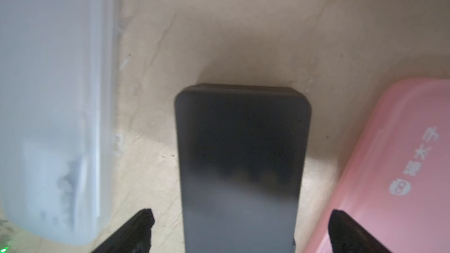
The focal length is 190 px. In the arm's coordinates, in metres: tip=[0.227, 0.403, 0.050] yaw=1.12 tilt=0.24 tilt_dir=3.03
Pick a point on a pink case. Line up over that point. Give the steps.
Pink case: pixel (425, 182)
Where the gripper would land: (243, 205)
Offset right in the picture: about 0.097 m
Offset up in the picture: about 0.016 m
Picture right, in the arm's axes = (cos(yaw), sin(yaw)) = (cos(1.12), sin(1.12)) = (0.436, 0.900)
Picture up, in the arm's axes = (-sin(yaw), cos(yaw)) = (-0.900, 0.436)
Move = offset right * picture right + offset up * picture up = 0.097 * (0.436, 0.900) + 0.016 * (-0.900, 0.436) = (0.028, 0.094) m
Goal = tip + move = (0.227, 0.403) + (0.028, 0.094) = (0.255, 0.497) m
Length of the move = sqrt(0.028^2 + 0.094^2) = 0.098 m
Lined up to begin with (within 0.02 m)? 0.098 >= 0.02, so no
